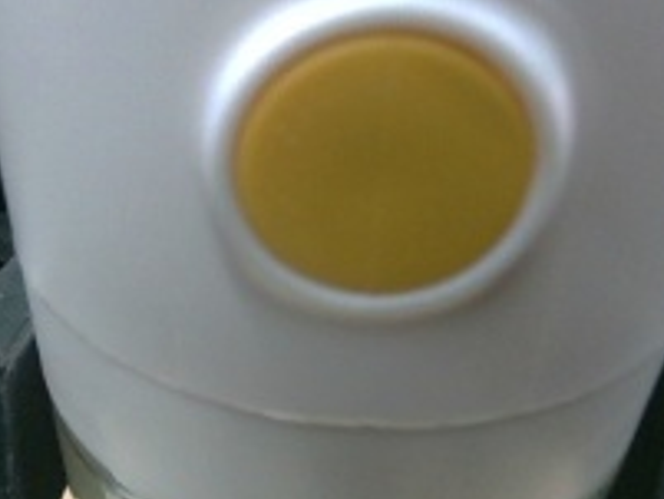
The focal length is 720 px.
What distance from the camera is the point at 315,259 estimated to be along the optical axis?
4.8 cm

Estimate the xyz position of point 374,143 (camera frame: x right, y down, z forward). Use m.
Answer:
(0.003, -0.006, 0.045)

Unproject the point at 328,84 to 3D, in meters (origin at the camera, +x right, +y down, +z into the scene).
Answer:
(0.000, -0.010, 0.043)

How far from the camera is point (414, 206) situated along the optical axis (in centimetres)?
4.7

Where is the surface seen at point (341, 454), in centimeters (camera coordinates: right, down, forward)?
(0.1, 1.6, 5.8)

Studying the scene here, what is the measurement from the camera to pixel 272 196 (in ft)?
0.151

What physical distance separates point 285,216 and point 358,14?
13 mm

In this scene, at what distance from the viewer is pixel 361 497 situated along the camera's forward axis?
6.1cm

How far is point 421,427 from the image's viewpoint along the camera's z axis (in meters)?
0.058

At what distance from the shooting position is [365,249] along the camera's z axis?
0.048 metres

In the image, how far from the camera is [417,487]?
62 mm

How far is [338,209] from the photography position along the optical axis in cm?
4.6

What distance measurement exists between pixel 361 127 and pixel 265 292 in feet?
0.044

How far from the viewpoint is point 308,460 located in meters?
0.059

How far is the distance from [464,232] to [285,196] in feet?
0.039
